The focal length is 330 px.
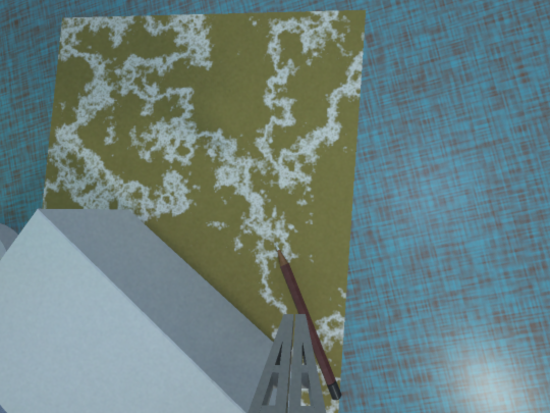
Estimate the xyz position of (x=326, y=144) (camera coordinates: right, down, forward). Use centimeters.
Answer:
(3.9, -4.7, 24.5)

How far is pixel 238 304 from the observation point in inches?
10.26

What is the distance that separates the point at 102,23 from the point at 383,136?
0.851ft

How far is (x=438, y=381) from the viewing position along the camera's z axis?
224mm

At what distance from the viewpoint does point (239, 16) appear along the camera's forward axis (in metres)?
0.264

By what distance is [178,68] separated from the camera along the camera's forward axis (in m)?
0.277

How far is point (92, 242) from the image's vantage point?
0.215 metres

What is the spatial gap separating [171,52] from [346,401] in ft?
0.993

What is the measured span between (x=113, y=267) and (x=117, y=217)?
65 millimetres

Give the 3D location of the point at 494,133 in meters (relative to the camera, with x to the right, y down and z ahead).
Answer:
(0.153, -0.051, 0.216)

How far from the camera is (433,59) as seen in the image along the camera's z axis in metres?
0.227

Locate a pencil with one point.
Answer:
(315, 338)

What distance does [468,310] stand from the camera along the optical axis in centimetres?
21.9

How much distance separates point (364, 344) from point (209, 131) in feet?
0.655

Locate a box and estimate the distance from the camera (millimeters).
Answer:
(112, 347), 194 millimeters

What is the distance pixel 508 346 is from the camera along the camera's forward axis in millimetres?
213
